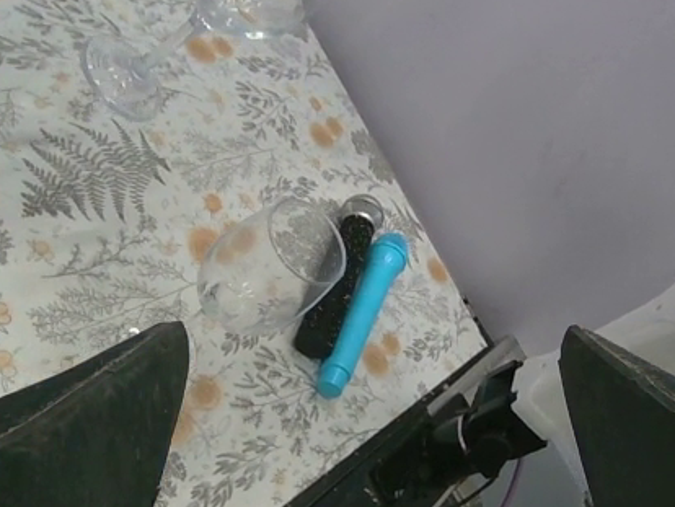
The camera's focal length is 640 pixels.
Is the spot at pixel (201,59) set back farther from the camera than the spot at pixel (287,385)? Answer yes or no.
=> yes
Compared with the spot at pixel (455,377), is the spot at pixel (124,406) closer to the camera? Answer yes or no.
=> yes
Less than 50 cm from the camera: is that where the spot at pixel (118,69) is? Answer yes or no.
=> no
What's the distance to the spot at pixel (0,365) from the camera position?
=> approx. 44.2 cm
Distance of the spot at pixel (12,12) from the lens?
=> approx. 58.7 cm
